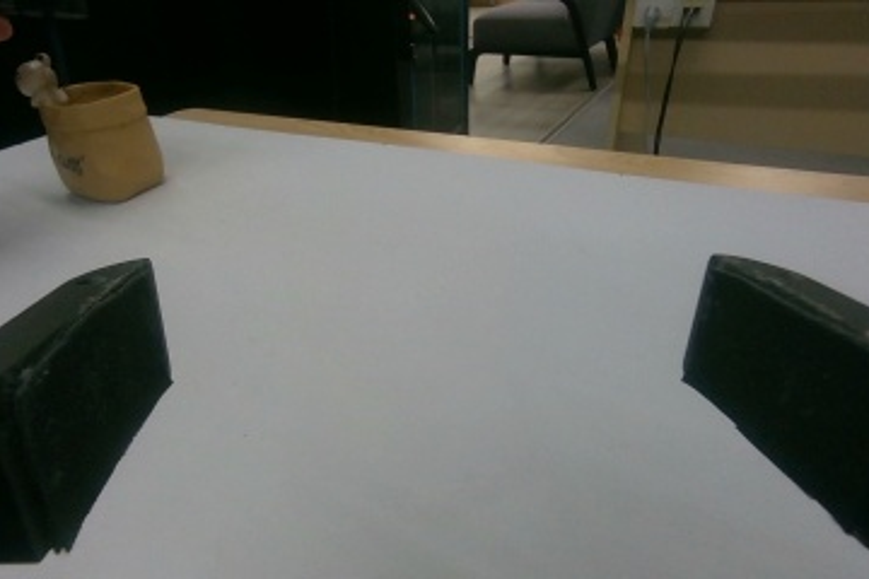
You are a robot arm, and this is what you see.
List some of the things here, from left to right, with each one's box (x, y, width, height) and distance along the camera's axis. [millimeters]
- beige plush toy: [14, 53, 54, 56], 379 mm
- tan fabric pouch: [39, 82, 125, 121], 387 mm
- gray chair: [468, 0, 157, 89], 3022 mm

